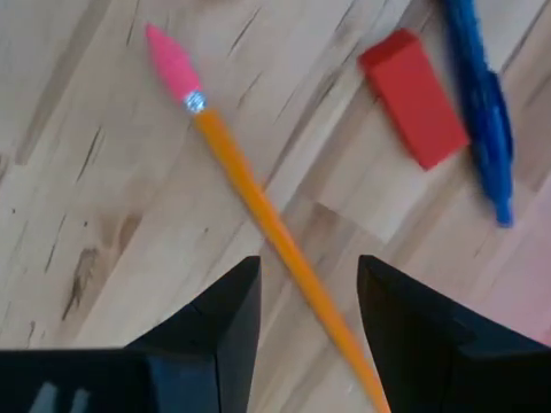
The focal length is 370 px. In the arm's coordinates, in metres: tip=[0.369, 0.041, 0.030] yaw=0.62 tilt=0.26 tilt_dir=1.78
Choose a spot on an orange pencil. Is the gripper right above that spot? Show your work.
Orange pencil: pixel (249, 194)
Where the gripper would land: (297, 244)
Gap right in the image ≈ -0.019 m
Gap up in the image ≈ 0.020 m
Image right, in the arm's axes = (cos(yaw), sin(yaw)) = (cos(0.62), sin(0.62)) = (0.814, 0.581)
Image up, in the arm's axes = (-sin(yaw), cos(yaw)) = (-0.581, 0.814)
Move = gap right × image right + gap up × image up = -0.019 × (0.814, 0.581) + 0.020 × (-0.581, 0.814) = (-0.027, 0.005) m
Goal = tip + move = (0.369, 0.041) + (-0.027, 0.005) = (0.342, 0.046) m
Distance to move = √((-0.027)² + 0.005²) = 0.027 m
Lined up (within 0.02 m)? 0.027 ≥ 0.02, so no
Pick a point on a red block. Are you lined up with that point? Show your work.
Red block: pixel (416, 98)
Where the gripper would land: (297, 244)
Gap right in the image ≈ 0.043 m
Gap up in the image ≈ 0.055 m
Image right, in the arm's axes = (cos(yaw), sin(yaw)) = (cos(0.62), sin(0.62)) = (0.814, 0.581)
Image up, in the arm's axes = (-sin(yaw), cos(yaw)) = (-0.581, 0.814)
Move = gap right × image right + gap up × image up = 0.043 × (0.814, 0.581) + 0.055 × (-0.581, 0.814) = (0.003, 0.070) m
Goal = tip + move = (0.369, 0.041) + (0.003, 0.070) = (0.372, 0.111) m
Distance to move = √(0.003² + 0.070²) = 0.070 m
Lined up (within 0.02 m)? 0.070 ≥ 0.02, so no
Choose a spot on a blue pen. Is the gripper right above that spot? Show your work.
Blue pen: pixel (480, 103)
Where the gripper would land: (297, 244)
Gap right in the image ≈ 0.068 m
Gap up in the image ≈ 0.054 m
Image right, in the arm's axes = (cos(yaw), sin(yaw)) = (cos(0.62), sin(0.62)) = (0.814, 0.581)
Image up, in the arm's axes = (-sin(yaw), cos(yaw)) = (-0.581, 0.814)
Move = gap right × image right + gap up × image up = 0.068 × (0.814, 0.581) + 0.054 × (-0.581, 0.814) = (0.024, 0.083) m
Goal = tip + move = (0.369, 0.041) + (0.024, 0.083) = (0.393, 0.124) m
Distance to move = √(0.024² + 0.083²) = 0.086 m
Lined up (within 0.02 m)? 0.086 ≥ 0.02, so no
